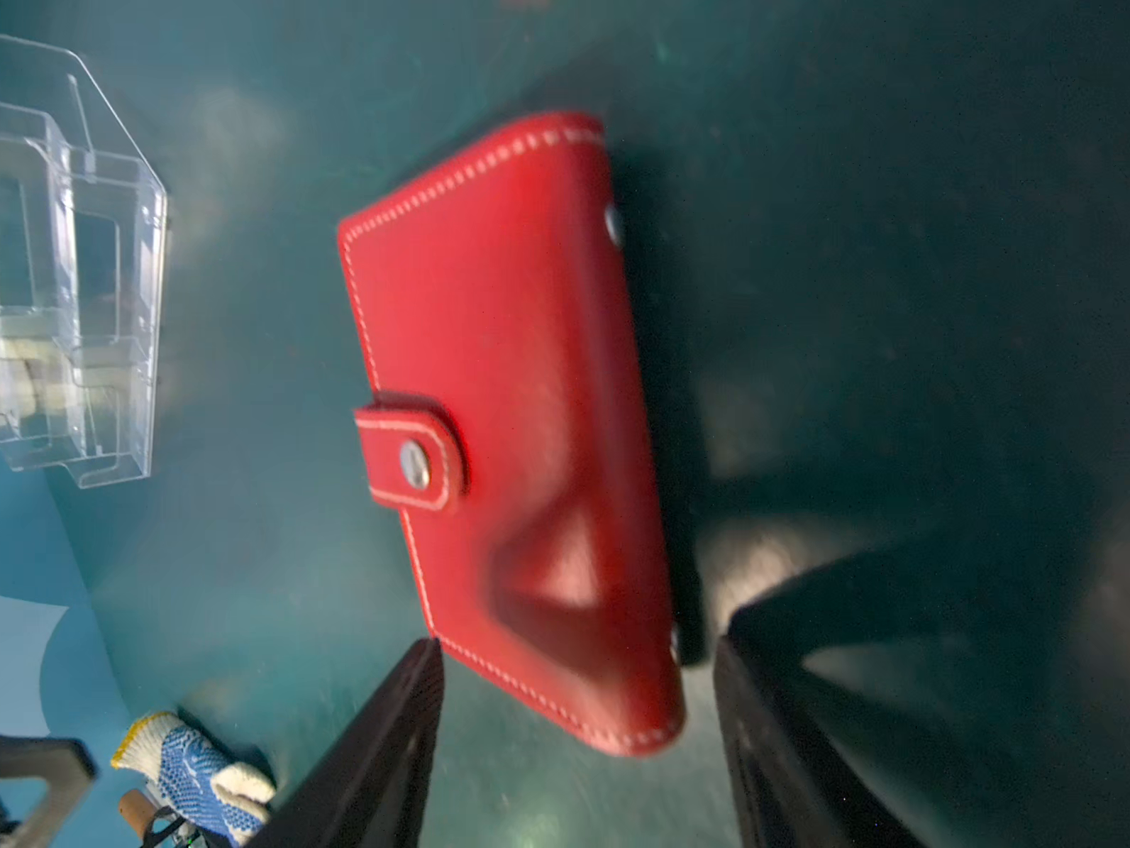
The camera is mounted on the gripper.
Query: How big is the wallet along its longest side? Give it in centimetres.
Result: Around 10.3 cm, longest side.
